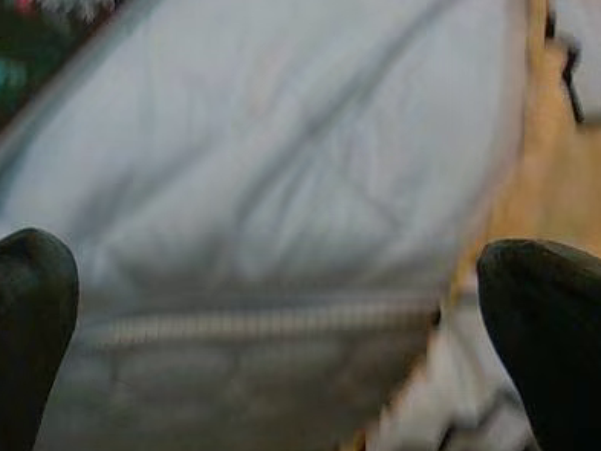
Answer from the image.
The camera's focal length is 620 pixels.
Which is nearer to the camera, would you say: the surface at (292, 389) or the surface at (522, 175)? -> surface at (522, 175)
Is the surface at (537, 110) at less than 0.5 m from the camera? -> yep
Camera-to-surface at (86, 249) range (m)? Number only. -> 0.282
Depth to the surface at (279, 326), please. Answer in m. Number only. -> 0.350
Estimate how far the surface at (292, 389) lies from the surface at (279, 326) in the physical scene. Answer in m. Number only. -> 0.082
